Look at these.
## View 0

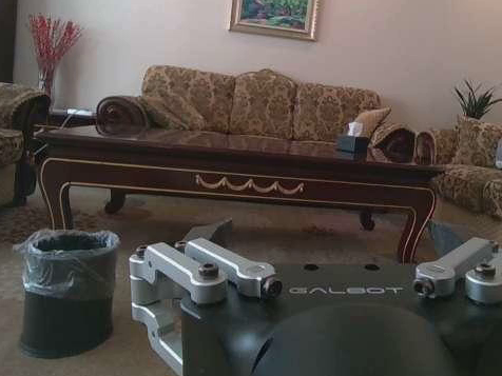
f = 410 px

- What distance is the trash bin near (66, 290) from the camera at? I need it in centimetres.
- 105.0 cm
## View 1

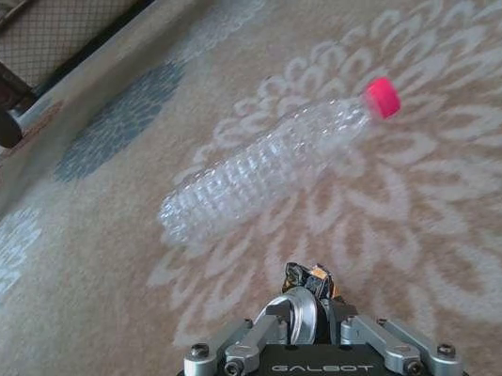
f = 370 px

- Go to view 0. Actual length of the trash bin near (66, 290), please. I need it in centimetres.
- 34.7 cm
